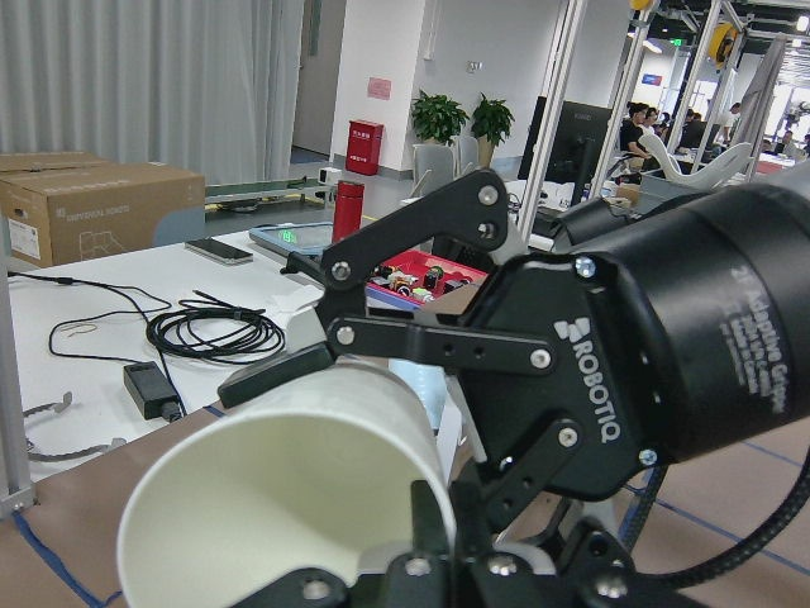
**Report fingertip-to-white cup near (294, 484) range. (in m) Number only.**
0.071

